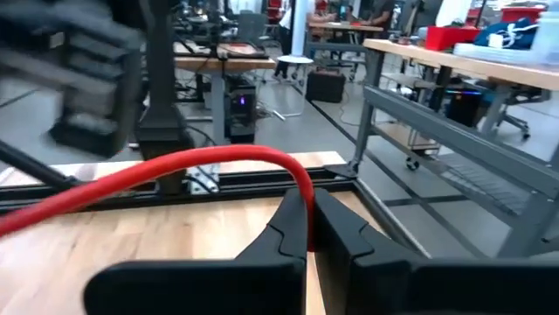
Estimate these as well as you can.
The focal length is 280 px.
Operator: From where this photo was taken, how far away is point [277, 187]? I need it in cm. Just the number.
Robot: 57.1
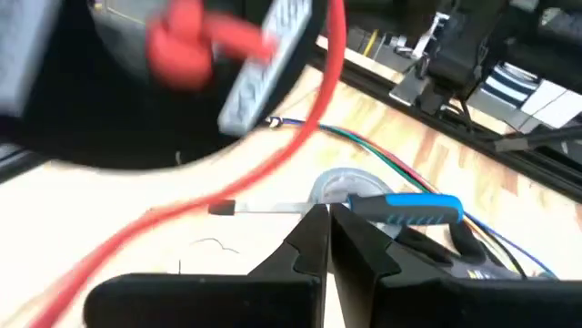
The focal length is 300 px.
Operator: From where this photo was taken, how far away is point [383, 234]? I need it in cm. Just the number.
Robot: 7.7
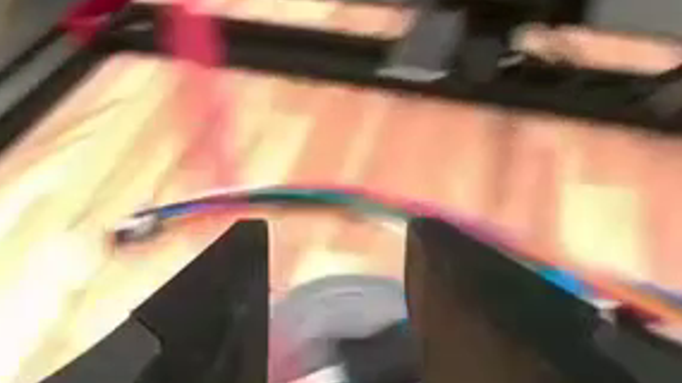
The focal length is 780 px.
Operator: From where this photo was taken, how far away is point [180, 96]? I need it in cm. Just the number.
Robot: 72.0
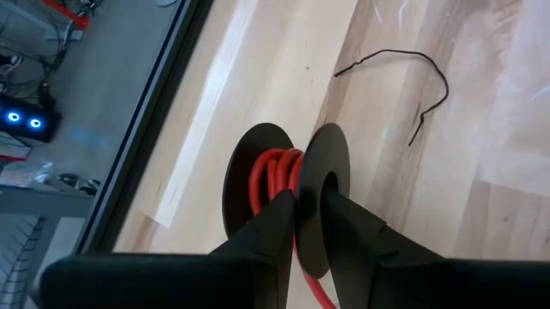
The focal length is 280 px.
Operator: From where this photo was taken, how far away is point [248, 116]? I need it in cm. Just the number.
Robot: 20.1
